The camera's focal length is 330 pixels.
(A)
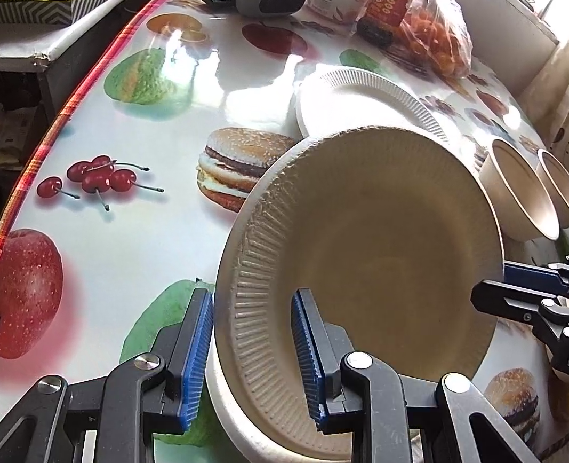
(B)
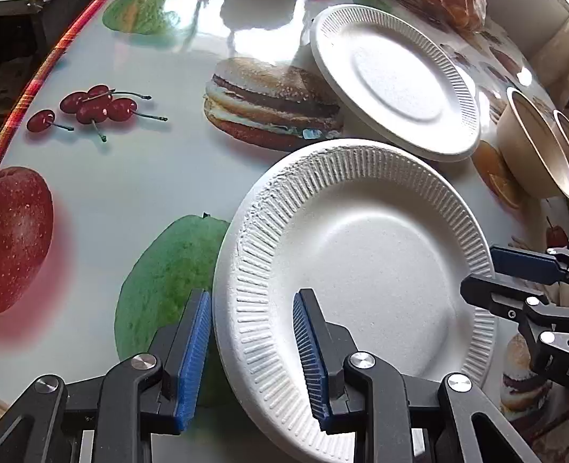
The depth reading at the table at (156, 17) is 20 centimeters.
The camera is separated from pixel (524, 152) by 23 centimeters.
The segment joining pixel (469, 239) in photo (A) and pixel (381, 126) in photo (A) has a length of 9 centimeters.
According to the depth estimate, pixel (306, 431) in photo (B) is 12 centimeters from the camera.
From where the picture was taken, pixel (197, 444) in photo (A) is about 13 centimeters away.
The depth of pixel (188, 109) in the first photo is 24 centimeters.
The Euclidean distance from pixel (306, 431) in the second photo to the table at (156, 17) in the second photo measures 29 centimeters.
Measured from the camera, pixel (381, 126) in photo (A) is 15 centimeters away.
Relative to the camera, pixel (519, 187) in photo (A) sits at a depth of 32 centimeters.
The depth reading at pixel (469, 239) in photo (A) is 17 centimeters.
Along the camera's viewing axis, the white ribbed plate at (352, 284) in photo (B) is 16 centimeters out.
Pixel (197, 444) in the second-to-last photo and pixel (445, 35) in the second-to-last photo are 61 centimeters apart.
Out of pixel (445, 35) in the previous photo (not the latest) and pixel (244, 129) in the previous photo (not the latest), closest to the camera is pixel (244, 129) in the previous photo (not the latest).
